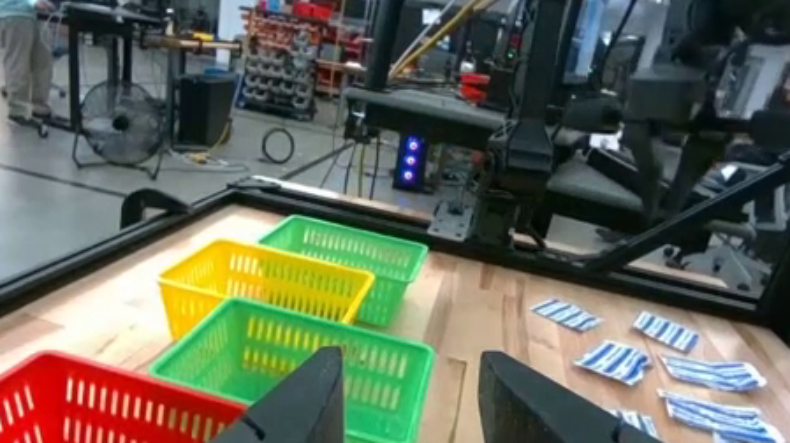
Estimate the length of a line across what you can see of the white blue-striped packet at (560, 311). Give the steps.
True size ~ 6.3 cm
Edge pixels: (541, 304), (595, 326)
Size in pixels = sqrt((595 - 541)**2 + (326 - 304)**2) = 58 px
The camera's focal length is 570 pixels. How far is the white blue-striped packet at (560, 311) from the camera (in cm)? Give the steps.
Depth = focal length * true size / size in pixels = 570 * 6.3 / 58 = 61.9 cm
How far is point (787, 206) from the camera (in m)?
0.70
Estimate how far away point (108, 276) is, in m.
0.55
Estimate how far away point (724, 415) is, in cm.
49.6
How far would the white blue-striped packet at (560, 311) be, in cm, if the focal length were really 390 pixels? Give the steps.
Depth = focal length * true size / size in pixels = 390 * 6.3 / 58 = 42.4 cm
